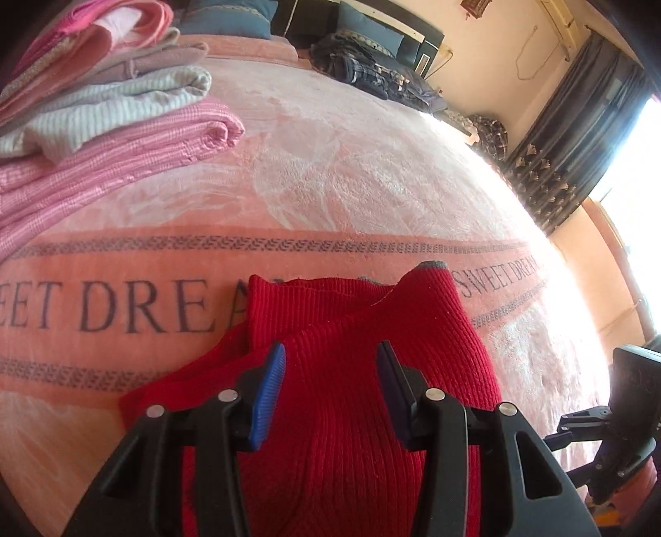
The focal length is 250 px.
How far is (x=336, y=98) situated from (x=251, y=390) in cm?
71.8

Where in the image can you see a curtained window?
(578, 136)

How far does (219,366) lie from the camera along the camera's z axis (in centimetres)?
13.6

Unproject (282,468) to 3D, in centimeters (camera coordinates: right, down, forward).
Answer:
(-2.3, 9.3, 9.9)

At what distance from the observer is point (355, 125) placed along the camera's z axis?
1.521 ft

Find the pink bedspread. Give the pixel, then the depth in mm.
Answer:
[330,174], 308 mm

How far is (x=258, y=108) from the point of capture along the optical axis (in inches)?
14.11

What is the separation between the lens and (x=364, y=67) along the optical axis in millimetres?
734

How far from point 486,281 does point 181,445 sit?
383 millimetres

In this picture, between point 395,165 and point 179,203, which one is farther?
point 395,165

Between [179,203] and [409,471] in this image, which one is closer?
[409,471]

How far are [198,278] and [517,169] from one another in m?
2.887

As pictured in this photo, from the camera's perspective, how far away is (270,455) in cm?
10.4

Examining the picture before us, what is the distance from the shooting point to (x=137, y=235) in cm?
16.3

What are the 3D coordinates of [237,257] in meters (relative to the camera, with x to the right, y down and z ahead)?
(-0.073, -0.019, 0.192)

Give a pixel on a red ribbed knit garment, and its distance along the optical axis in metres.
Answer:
(343,371), 0.143 metres

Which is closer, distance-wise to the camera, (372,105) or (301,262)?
(301,262)

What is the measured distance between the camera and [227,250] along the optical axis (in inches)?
7.53

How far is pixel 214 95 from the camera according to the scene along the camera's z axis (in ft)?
1.138

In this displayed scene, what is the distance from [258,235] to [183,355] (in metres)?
0.118
